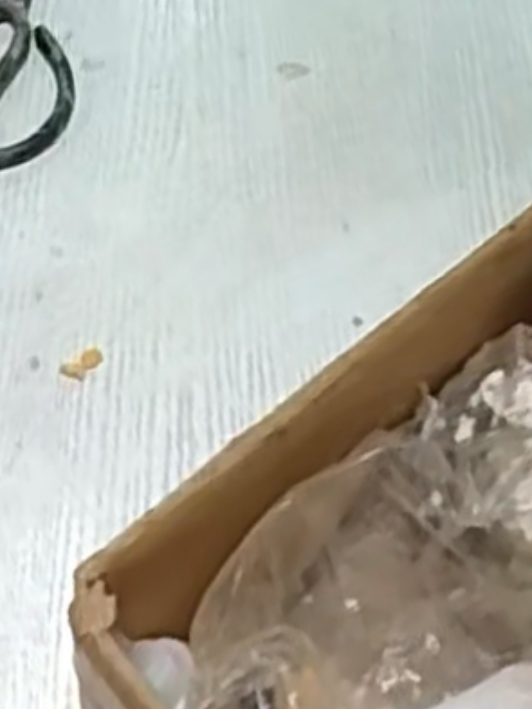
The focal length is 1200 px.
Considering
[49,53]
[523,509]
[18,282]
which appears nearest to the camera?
[523,509]

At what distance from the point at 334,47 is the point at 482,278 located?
272 mm

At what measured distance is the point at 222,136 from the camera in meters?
0.587

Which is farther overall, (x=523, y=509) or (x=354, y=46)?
(x=354, y=46)

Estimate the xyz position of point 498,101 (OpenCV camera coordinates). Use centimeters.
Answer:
(11.8, -12.9, 61.5)

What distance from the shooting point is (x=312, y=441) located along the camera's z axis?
0.380 m

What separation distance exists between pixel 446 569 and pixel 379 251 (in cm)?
18.1

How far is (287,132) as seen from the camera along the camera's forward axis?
596 millimetres

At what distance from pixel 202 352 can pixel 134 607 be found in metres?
0.173

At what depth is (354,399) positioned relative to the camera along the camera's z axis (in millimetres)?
385

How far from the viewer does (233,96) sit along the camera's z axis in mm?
607

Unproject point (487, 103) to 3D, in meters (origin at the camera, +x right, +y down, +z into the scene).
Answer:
(0.112, -0.127, 0.612)

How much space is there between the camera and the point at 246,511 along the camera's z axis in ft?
1.209

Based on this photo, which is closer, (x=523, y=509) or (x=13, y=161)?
(x=523, y=509)

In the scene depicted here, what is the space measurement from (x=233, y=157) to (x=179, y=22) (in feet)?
0.334

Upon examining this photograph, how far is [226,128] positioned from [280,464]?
26.8 centimetres

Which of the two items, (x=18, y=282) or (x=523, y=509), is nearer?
(x=523, y=509)

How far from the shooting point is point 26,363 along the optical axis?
0.502 metres

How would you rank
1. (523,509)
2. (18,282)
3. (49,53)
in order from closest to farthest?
(523,509) < (18,282) < (49,53)

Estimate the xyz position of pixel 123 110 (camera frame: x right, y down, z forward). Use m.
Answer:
(-0.070, -0.121, 0.585)

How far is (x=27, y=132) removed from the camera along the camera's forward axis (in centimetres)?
57.1

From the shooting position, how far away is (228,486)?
35.2 centimetres

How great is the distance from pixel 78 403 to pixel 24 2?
246 mm
